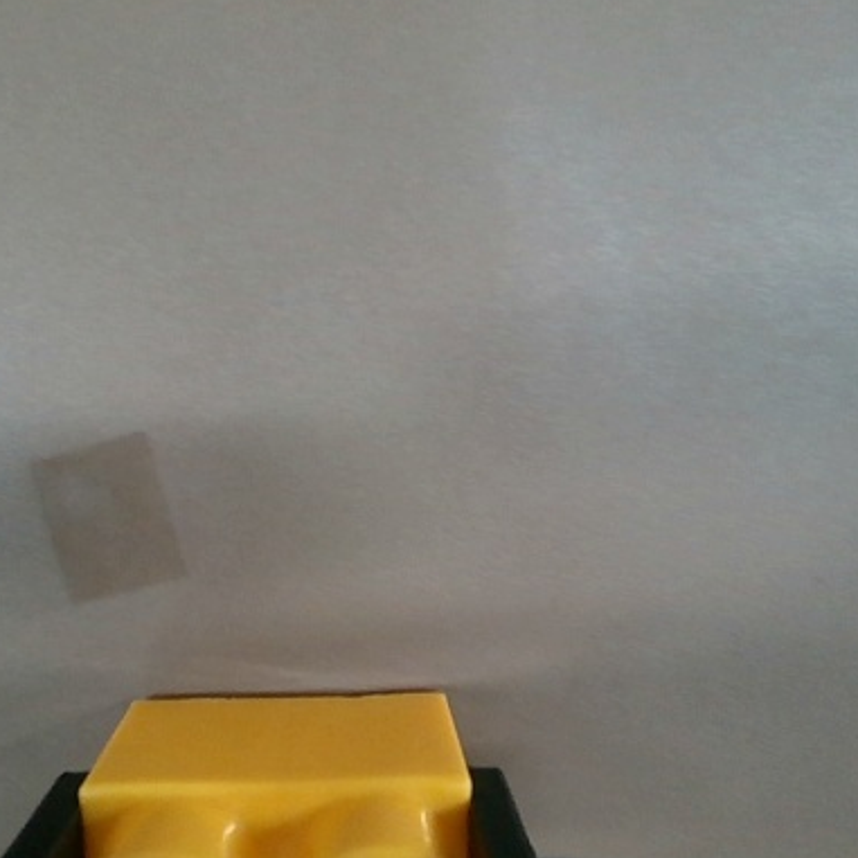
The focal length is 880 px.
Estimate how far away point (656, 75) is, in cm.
16.3
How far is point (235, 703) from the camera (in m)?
0.169
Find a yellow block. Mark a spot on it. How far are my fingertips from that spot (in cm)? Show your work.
Where the fingertips would meet: pixel (283, 808), depth ≈ 16.4 cm
Yellow block: pixel (264, 827), depth ≈ 13.5 cm
Forward = object depth - fingertip depth = 13.5 - 16.4 = -2.9 cm
Right of the fingertips ≈ -0.1 cm
Down from the fingertips ≈ -0.8 cm
Straight-line distance = √(forward² + right² + down²) = √((-2.9)² + (-0.1)² + (-0.8)²) = 3.0 cm
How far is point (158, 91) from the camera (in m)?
0.160
